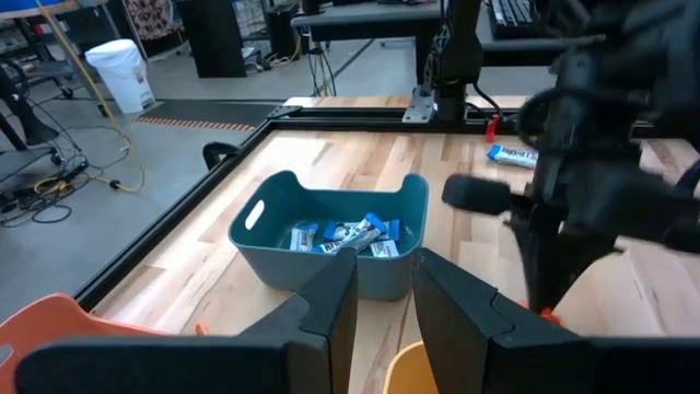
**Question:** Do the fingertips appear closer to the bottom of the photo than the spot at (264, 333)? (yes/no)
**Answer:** No.

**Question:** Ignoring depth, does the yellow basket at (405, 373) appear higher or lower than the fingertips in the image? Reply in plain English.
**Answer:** In the image, the yellow basket at (405, 373) appears lower than the fingertips.

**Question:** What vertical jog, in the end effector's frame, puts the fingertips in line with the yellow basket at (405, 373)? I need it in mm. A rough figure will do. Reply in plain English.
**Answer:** Looks like 138 millimetres down.

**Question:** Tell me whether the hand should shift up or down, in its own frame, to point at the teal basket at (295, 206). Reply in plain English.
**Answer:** Move down.

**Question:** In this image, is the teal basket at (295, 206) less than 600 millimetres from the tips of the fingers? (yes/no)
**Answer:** Yes.

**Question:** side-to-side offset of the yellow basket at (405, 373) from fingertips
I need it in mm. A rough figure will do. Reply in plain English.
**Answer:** Estimate: 25 millimetres right.

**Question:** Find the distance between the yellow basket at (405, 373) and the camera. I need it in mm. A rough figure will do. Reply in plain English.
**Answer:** Approximately 241 millimetres.

